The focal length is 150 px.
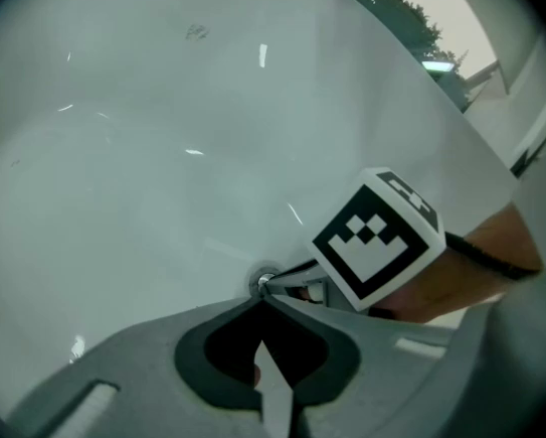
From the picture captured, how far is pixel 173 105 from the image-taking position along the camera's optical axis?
20.9cm

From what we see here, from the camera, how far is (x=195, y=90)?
0.664ft

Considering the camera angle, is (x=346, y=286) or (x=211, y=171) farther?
(x=211, y=171)

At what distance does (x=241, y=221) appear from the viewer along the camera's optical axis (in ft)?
0.86

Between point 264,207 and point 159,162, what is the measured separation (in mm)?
209

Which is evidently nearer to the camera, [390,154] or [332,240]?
[332,240]

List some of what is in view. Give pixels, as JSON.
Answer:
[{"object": "stopper", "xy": [262, 280]}]

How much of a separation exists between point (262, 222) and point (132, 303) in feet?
0.92

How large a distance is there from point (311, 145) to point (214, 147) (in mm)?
176

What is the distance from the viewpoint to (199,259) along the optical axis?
0.23 meters

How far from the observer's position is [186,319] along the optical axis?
0.06 m

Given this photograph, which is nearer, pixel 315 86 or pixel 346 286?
pixel 346 286

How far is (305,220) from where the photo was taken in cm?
29.5

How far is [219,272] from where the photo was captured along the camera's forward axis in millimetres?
234

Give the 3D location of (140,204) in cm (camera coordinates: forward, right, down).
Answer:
(19.6, -21.3, -2.5)

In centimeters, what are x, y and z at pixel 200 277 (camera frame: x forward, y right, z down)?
(22.3, -11.8, 9.5)

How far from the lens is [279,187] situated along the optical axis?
11.38 inches

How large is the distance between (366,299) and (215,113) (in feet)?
1.06
